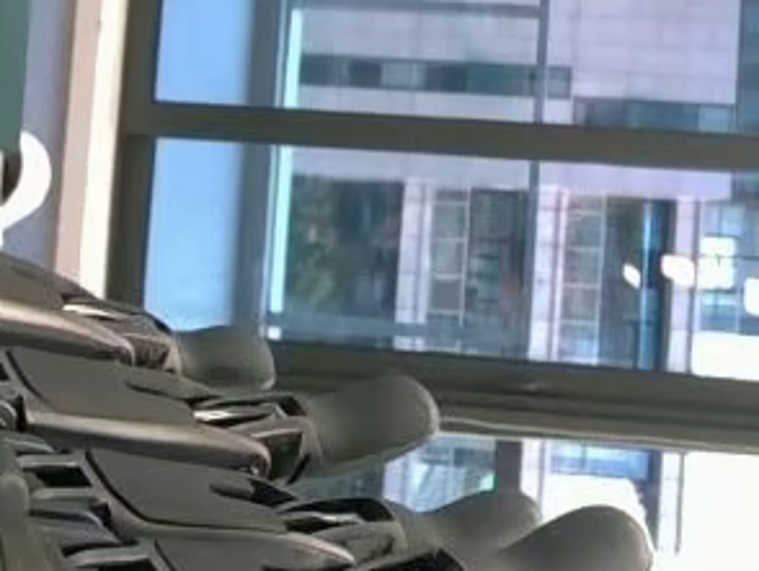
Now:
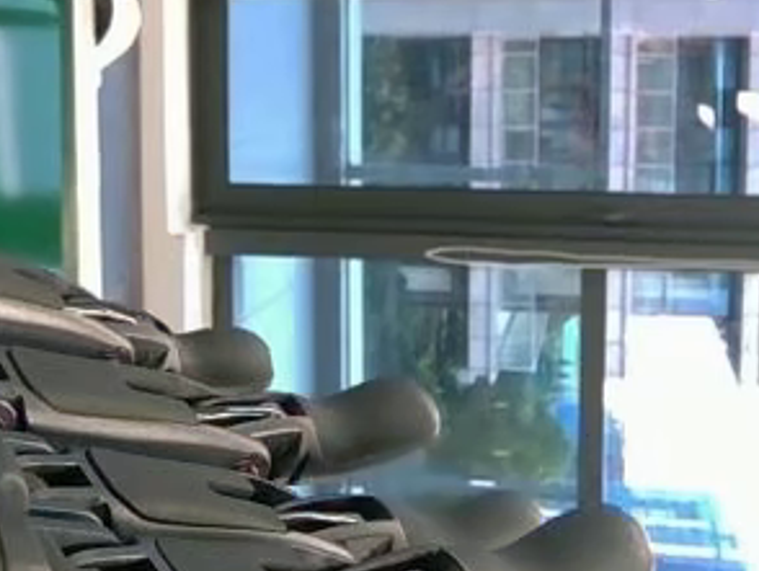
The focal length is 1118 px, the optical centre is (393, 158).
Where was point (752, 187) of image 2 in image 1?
[674, 352]
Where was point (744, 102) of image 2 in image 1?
[669, 265]
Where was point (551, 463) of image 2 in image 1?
out of view
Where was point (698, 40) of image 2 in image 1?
[626, 199]
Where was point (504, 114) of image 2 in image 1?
[432, 263]
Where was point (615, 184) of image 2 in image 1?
[538, 342]
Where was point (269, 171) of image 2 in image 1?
[187, 314]
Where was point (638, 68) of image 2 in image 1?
[567, 225]
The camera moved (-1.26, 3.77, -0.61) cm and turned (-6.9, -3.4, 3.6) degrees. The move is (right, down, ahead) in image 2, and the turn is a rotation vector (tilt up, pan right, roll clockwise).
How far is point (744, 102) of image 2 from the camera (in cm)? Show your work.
In image 1: (669, 265)
Lens distortion: small
With the camera's turn undone = (669, 265) rotated by (6.9, 3.4, -3.6) degrees = (742, 111)
Parallax in y = 111 - 102 = 9 px, too small to triangulate
Depth ≈ 228.0 cm
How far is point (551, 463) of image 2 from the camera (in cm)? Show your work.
In image 1: out of view, so can't triangulate
Depth ≈ 239.5 cm
